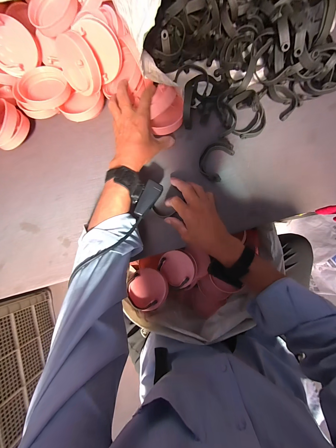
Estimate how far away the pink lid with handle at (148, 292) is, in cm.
44.2
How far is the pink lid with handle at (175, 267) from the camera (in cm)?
46.1
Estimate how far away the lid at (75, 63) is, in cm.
36.8
